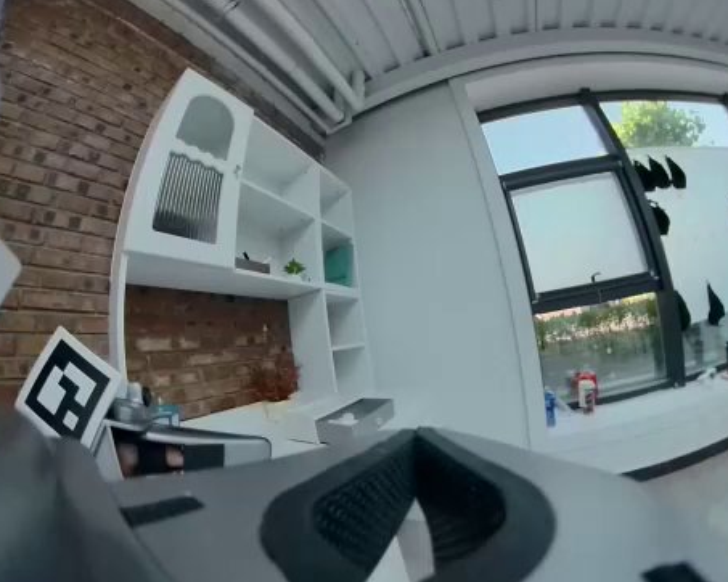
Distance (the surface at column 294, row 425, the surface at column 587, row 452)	132.9 cm
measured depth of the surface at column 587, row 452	71.8 cm
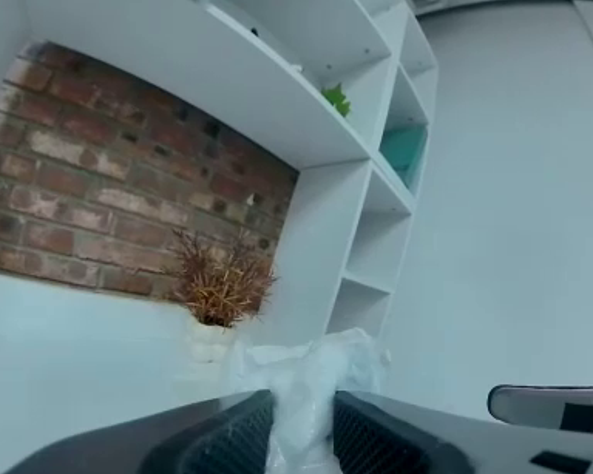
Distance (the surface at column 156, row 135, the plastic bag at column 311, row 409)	59.2 cm
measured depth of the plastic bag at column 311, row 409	8.1 cm
